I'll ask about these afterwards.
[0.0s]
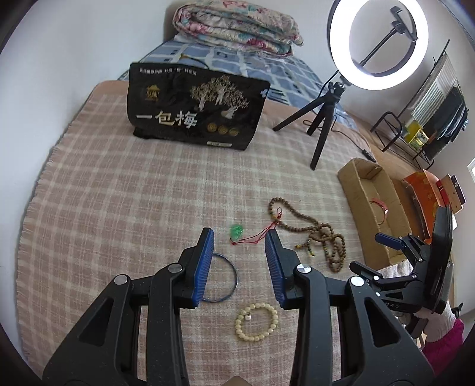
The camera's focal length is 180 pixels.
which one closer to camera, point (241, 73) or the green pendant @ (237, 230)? The green pendant @ (237, 230), it seems.
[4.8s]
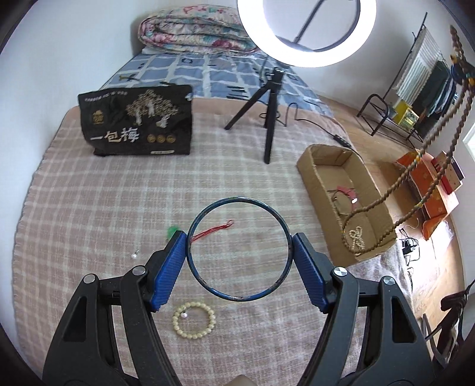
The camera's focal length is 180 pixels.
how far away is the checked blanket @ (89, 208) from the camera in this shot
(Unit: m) It's roughly 0.248 m from the lens.
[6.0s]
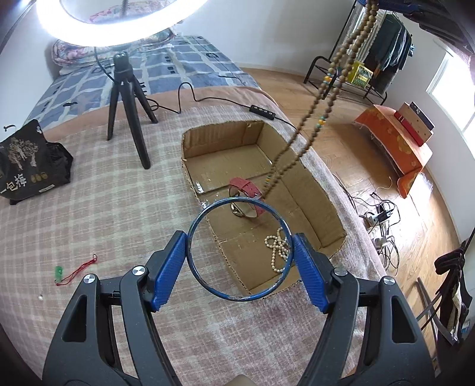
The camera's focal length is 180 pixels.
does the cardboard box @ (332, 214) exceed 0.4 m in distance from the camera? No.
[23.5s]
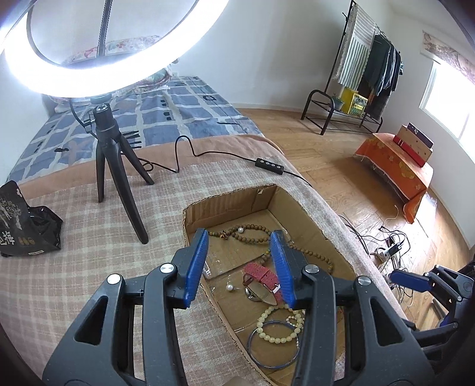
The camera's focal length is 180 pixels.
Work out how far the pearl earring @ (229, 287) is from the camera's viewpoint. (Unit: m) That's 0.217 m.
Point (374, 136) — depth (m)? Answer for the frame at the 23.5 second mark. Point (374, 136) sits about 1.141 m away.
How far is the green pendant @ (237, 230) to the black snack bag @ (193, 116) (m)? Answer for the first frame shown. About 0.203 m apart.
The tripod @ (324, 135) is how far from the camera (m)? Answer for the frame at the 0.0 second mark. It's roughly 0.358 m from the lens.
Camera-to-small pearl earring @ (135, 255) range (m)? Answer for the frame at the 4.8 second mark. It's 0.233 m away.
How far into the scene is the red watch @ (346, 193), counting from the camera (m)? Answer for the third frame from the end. Roughly 0.316 m.
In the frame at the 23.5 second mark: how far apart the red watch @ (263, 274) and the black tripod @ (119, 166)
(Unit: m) About 0.220 m apart.
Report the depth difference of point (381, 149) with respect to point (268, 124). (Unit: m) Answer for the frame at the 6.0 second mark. Point (381, 149) sits 0.839 m further back.
